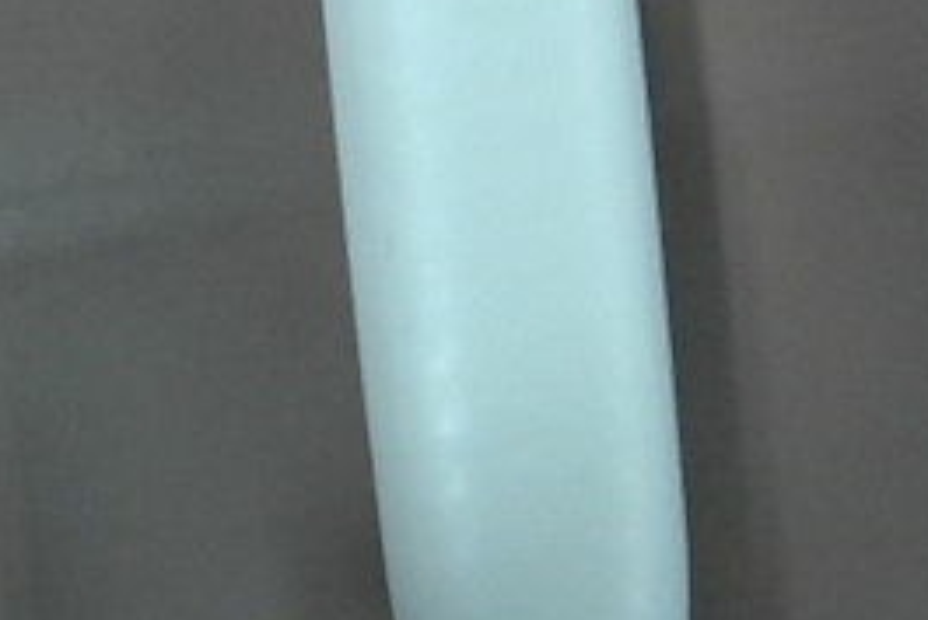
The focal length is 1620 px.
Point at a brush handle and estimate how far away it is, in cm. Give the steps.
Pixel: (495, 302)
Opposite edges: (367, 392), (670, 361)
Apparent size = sqrt((670 - 367)^2 + (392 - 361)^2) = 305 px
Actual size: about 3.8 cm
Distance = focal length * actual size / apparent size = 1620 * 3.8 / 305 = 20.2 cm
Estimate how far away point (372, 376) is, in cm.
20.7
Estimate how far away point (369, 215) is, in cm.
20.4
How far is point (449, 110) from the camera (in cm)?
19.9
